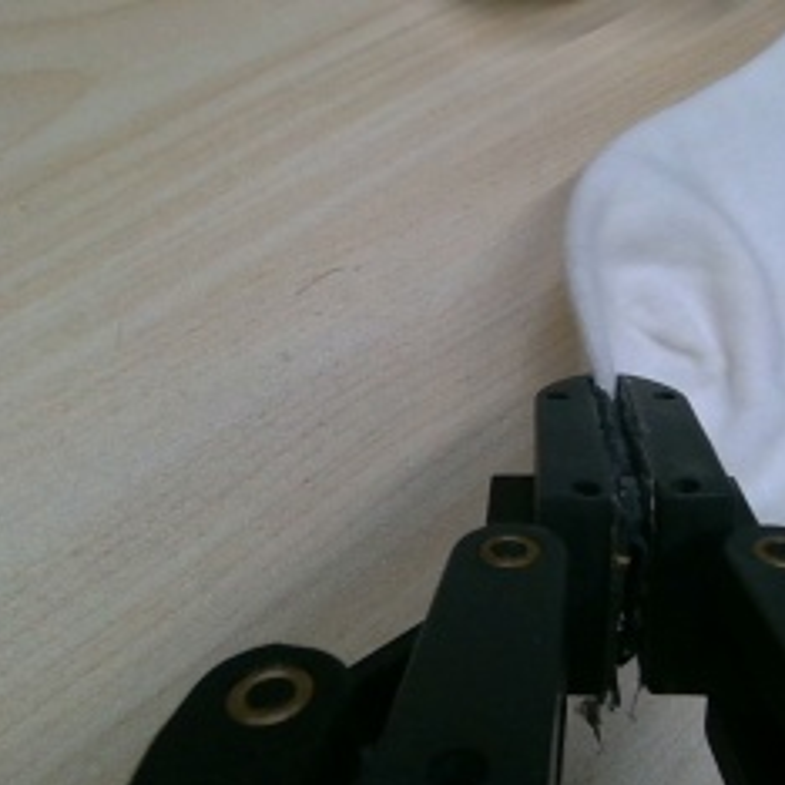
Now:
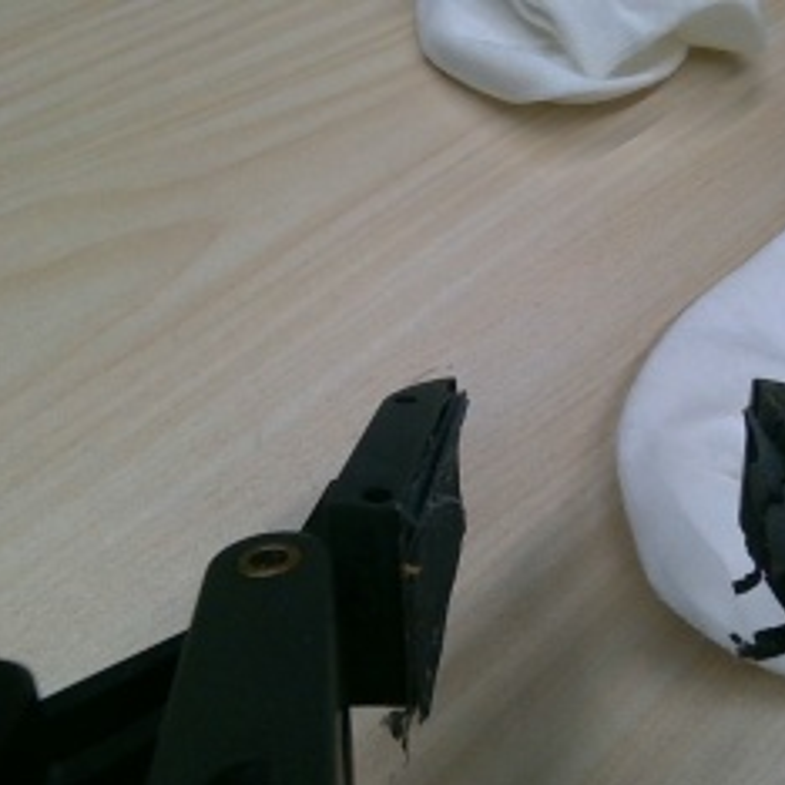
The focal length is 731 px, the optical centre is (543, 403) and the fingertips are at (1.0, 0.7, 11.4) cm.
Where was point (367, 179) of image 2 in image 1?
[279, 44]
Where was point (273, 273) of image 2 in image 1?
[154, 141]
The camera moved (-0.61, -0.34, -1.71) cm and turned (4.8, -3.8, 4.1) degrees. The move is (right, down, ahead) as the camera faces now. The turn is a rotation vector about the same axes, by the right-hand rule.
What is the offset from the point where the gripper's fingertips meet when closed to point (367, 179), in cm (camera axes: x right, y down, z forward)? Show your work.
Same point in image 1: (279, 44)
Lens distortion: small
With the camera's turn undone = (279, 44) rotated by (-4.8, 3.8, -4.1) degrees = (319, 141)
Parallax in x = 319 − 367 = -48 px
Pixels from centre = 319 − 543 = -224 px
Depth = (focal length × move right − pixels from centre × move ahead) / parallax = (731 × (-0.61) − (-224) × (-1.71)) / (-48) = (-445.91 − 383.04) / (-48) = -828.95 / (-48) = 17.3 cm
Right of the camera = (x − centre x) × depth / focal length = (367 − 543) × 17.3 / 731 = -4.2 cm
Down from the camera = (y − centre y) × depth / focal length = (179 − 403) × 17.3 / 731 = -5.3 cm
Offset = (right, down, depth) − fingertips = (-4.2, -5.3, 17.3) − (1.0, 0.7, 11.4) = (-5.2, -6.0, 5.9) cm
Between the fingers? no
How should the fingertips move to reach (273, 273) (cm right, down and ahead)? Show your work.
Same point in image 1: (154, 141)
Lens distortion: small
With the camera's turn undone = (154, 141) rotated by (-4.8, 3.8, -4.1) degrees = (208, 240)
Parallax in x = 208 − 273 = -65 px
Pixels from centre = 208 − 543 = -335 px
Depth = (focal length × move right − pixels from centre × move ahead) / parallax = (731 × (-0.61) − (-335) × (-1.71)) / (-65) = (-445.91 − 572.85) / (-65) = -1018.76 / (-65) = 15.7 cm
Right of the camera = (x − centre x) × depth / focal length = (273 − 543) × 15.7 / 731 = -5.8 cm
Down from the camera = (y − centre y) × depth / focal length = (273 − 403) × 15.7 / 731 = -2.8 cm
Offset = (right, down, depth) − fingertips = (-5.8, -2.8, 15.7) − (1.0, 0.7, 11.4) = (-6.8, -3.5, 4.3) cm
Between the fingers? no
